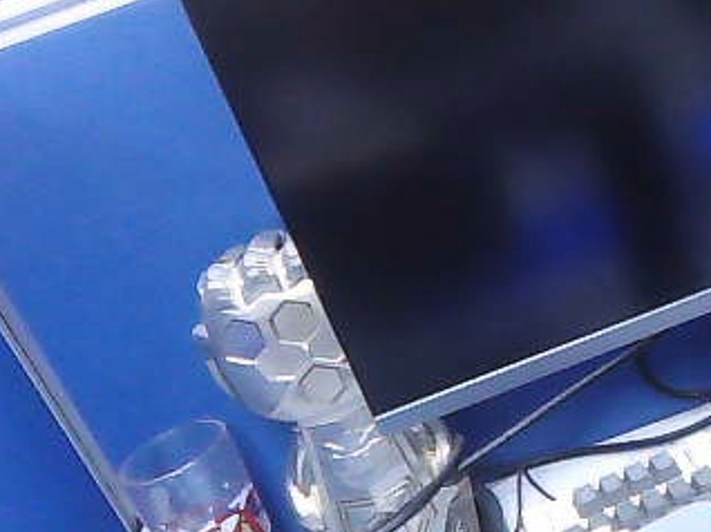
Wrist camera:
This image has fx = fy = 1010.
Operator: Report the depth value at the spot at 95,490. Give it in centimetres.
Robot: Approximately 79 centimetres.
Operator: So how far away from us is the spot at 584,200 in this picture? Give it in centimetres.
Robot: Roughly 57 centimetres from the viewpoint.
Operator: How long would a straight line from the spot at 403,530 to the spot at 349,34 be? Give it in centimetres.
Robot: roughly 34 centimetres
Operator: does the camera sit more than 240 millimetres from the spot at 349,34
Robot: yes
